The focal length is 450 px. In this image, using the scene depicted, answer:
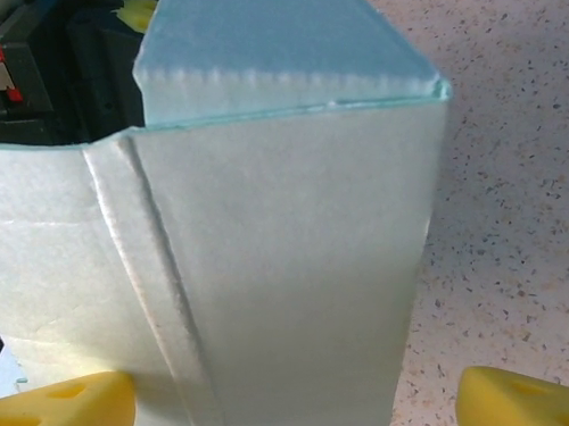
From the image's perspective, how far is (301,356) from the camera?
89mm

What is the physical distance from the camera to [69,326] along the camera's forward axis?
85 mm

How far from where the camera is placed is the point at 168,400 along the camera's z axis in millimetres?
96

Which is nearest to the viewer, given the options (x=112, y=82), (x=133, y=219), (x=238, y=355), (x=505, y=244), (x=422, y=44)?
(x=133, y=219)

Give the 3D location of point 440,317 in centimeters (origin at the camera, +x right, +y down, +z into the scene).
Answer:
(8.2, 5.5, 23.1)

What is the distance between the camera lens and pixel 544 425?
6.5 cm

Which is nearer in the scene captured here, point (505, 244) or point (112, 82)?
point (112, 82)

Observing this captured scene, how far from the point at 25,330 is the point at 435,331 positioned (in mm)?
196

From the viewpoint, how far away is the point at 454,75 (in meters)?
0.288

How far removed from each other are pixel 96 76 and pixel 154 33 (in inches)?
4.50

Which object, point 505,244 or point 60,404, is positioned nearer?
point 60,404

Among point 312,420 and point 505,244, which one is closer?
point 312,420

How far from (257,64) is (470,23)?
0.289 metres

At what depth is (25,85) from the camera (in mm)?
146

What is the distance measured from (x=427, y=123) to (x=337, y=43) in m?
0.018

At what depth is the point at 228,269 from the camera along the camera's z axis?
0.243 ft

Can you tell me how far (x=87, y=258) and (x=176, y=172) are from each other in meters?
0.024

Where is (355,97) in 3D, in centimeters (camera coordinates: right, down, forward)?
(1.0, -1.6, 6.0)

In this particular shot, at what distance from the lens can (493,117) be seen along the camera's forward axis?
260 mm

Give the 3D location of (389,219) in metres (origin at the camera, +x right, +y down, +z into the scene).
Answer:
(0.017, 0.001, 0.070)

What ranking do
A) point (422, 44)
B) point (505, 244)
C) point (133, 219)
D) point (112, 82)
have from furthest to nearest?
1. point (422, 44)
2. point (505, 244)
3. point (112, 82)
4. point (133, 219)

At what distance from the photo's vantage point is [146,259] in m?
0.071
